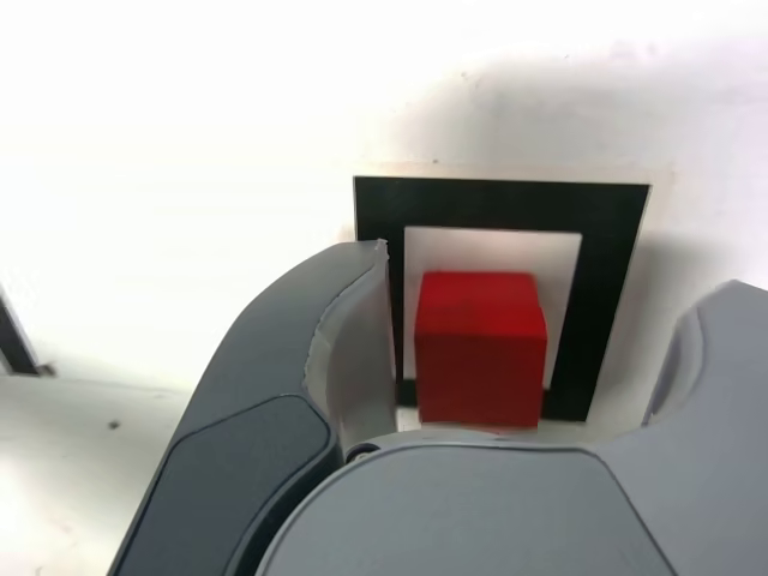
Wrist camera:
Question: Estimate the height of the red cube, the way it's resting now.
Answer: It's 3.7 cm tall.

